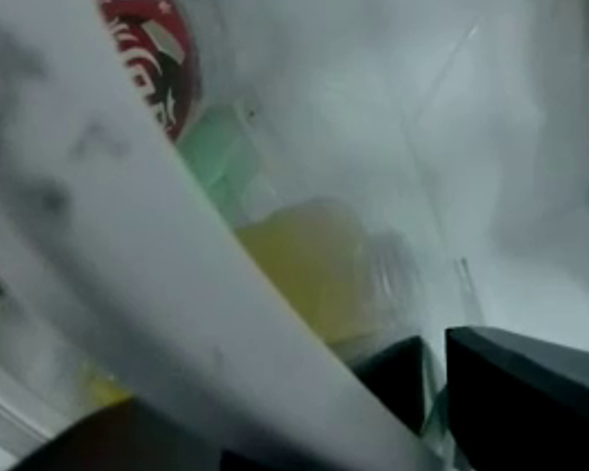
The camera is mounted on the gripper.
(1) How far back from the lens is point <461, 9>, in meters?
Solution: 0.220 meters
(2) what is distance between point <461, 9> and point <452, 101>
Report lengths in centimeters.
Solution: 8.7 centimeters
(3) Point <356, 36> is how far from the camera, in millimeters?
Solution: 259 millimeters
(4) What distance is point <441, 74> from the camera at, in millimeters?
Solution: 260 millimeters
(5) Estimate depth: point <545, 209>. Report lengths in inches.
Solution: 12.7 inches
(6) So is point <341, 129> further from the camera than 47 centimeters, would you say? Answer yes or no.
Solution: no
